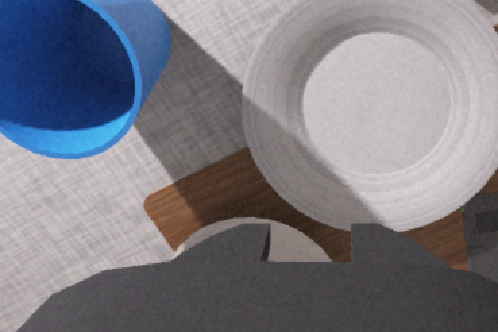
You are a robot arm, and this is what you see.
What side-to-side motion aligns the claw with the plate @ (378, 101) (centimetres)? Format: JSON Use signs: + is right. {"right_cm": 3.1}
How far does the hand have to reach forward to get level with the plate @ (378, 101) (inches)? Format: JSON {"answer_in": 8.6}
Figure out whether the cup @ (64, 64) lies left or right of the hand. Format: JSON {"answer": "left"}
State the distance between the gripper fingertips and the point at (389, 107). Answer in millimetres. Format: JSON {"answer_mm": 225}
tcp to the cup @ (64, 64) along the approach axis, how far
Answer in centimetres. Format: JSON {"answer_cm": 20.5}
